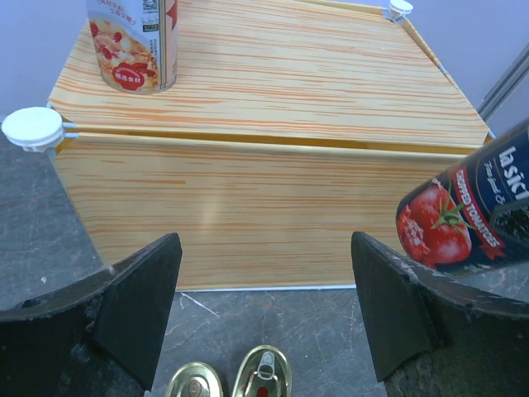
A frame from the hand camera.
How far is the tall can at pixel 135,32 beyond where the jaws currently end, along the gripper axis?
Around 6.3 inches to go.

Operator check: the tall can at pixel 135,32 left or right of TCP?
Left, no doubt.

